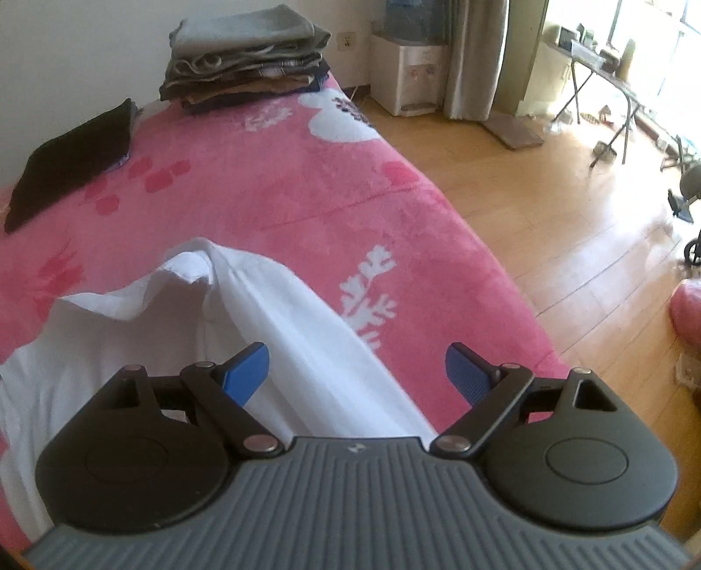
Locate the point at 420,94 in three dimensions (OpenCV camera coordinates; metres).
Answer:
(0.294, -0.837, 1.326)

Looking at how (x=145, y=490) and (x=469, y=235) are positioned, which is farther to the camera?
(x=469, y=235)

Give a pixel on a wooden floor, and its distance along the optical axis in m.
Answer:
(569, 219), 1.076 m

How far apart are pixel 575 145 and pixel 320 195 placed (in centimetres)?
176.6

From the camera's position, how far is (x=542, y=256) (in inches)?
38.03

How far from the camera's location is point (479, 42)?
103.0 centimetres

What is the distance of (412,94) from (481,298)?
1367 millimetres

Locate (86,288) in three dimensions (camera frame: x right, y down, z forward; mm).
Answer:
(-281, 12, 256)

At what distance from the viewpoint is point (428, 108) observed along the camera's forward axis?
4.614ft

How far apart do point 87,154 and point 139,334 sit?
40.6 centimetres

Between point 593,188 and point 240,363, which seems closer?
point 240,363

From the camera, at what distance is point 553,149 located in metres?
1.357

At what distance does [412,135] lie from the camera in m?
1.327

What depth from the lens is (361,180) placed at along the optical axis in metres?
0.330

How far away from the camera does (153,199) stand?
0.330 m

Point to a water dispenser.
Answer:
(412, 74)

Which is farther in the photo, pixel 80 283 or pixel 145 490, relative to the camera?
pixel 80 283

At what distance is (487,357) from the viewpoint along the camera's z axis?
22.5cm

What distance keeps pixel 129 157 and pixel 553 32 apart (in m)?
1.718
